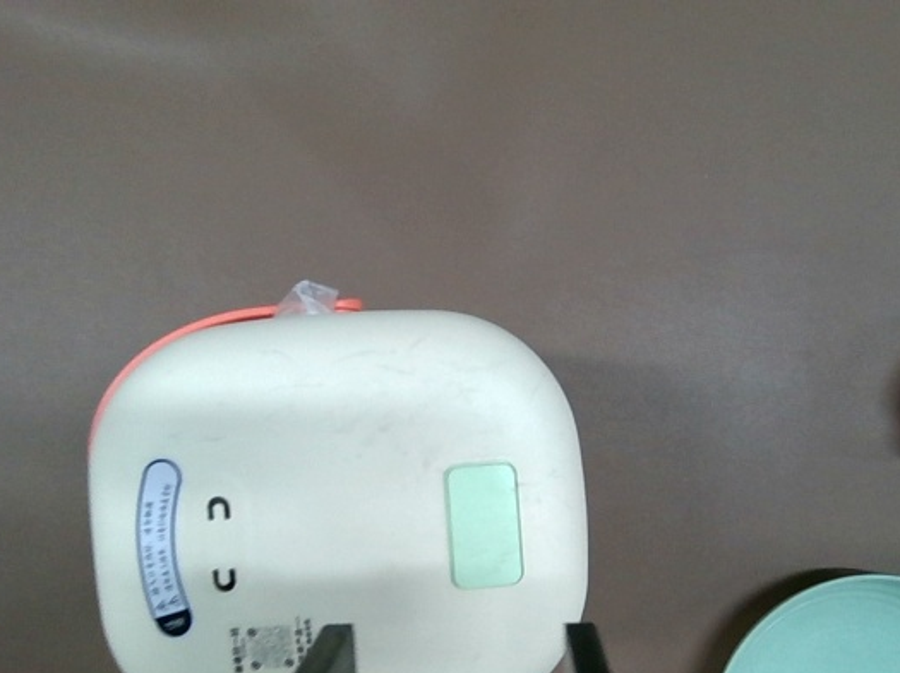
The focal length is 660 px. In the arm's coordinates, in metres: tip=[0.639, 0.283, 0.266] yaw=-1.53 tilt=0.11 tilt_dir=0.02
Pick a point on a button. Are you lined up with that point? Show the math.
Button: pixel (482, 524)
Going straight down, the gripper lands at: (480, 557)
Offset right in the picture ≈ 0.000 m
Offset up in the picture ≈ 0.011 m
Picture right, in the arm's axes = (cos(yaw), sin(yaw)) = (cos(-1.53), sin(-1.53)) = (0.041, -0.999)
Picture up, in the arm's axes = (-sin(yaw), cos(yaw)) = (0.999, 0.041)
Move = offset right * picture right + offset up * picture up = 0.000 * (0.041, -0.999) + 0.011 * (0.999, 0.041) = (0.011, 0.000) m
New position = tip + move = (0.639, 0.283) + (0.011, 0.000) = (0.650, 0.283) m
Distance to move = sqrt(0.011^2 + 0.000^2) = 0.011 m
Lined up (within 0.02 m)? 0.011 < 0.02, so yes
